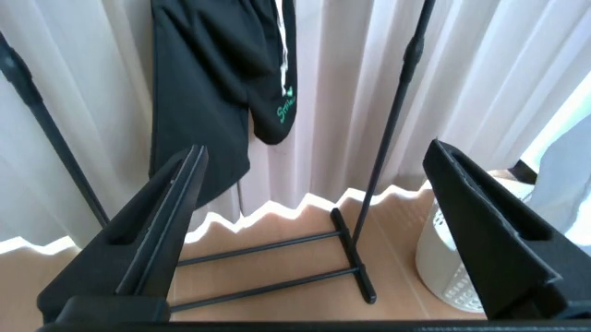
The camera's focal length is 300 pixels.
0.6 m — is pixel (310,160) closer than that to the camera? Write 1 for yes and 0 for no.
0
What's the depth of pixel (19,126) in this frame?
0.807 m or so.
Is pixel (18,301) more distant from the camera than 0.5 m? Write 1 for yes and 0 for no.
1
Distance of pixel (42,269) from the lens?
Around 1.111 m.
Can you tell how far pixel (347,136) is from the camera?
Depth: 1.072 m.
